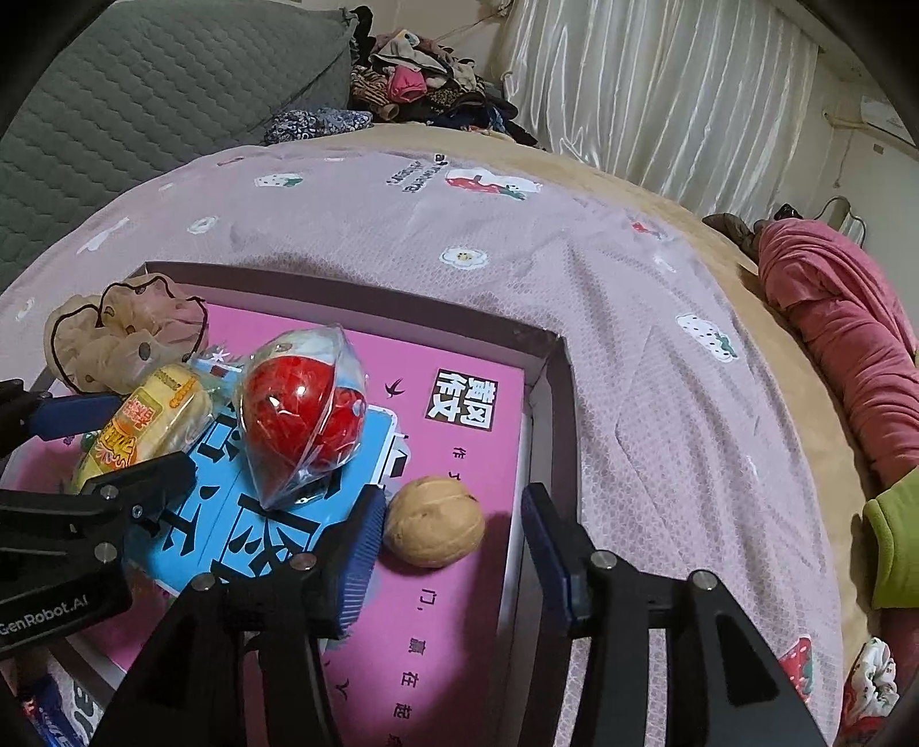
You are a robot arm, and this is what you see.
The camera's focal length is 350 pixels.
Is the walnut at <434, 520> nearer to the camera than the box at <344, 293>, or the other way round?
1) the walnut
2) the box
1) the walnut
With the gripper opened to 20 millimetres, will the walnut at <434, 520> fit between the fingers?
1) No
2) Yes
1) No
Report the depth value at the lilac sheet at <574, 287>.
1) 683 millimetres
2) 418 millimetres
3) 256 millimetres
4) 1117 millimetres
3) 256 millimetres
